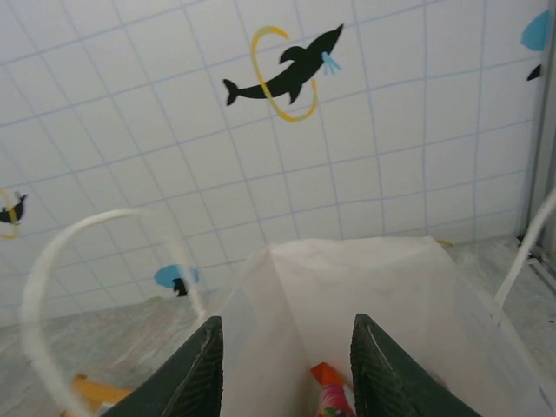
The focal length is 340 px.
Query: the depth at the surface at (297, 45)? Tell me briefly.
Result: Depth: 43.8 cm.
Query: Compute the norm of the vector from the surface at (435, 210) to the surface at (438, 369). Tell me briefly.
Result: That's roughly 35.5 cm.
Query: Can you tell how far the surface at (340, 289) is from the camera? Tell me briefly.
Result: Maybe 24.6 cm.
Query: Where along the depth axis is the surface at (522, 89), counting from the camera? Tell me briefly.
Result: Somewhere near 45.8 cm.
Query: What distance is the surface at (435, 210) from the camera at? Tell me briefly.
Result: Maybe 56.3 cm.
